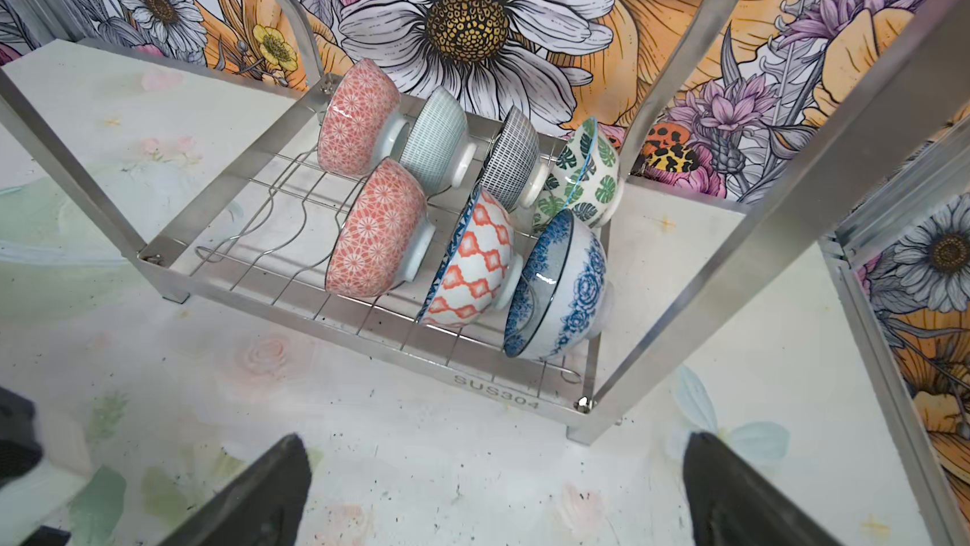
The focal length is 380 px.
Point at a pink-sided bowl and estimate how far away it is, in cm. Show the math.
Position in the image: (364, 123)
Edge pixels: (334, 171), (387, 77)
Span in the image = √((387 - 334)² + (171 - 77)²) = 108 px
Physical span ≈ 10.1 cm
Depth = focal length × physical span / span in the image = 380 × 10.1 / 108 = 35.5 cm
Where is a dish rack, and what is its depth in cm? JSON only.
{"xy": [837, 180], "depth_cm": 11.4}
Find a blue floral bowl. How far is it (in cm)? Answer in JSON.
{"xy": [559, 293], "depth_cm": 25.0}
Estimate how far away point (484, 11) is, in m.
0.446
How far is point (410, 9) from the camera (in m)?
0.464
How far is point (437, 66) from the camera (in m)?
0.511
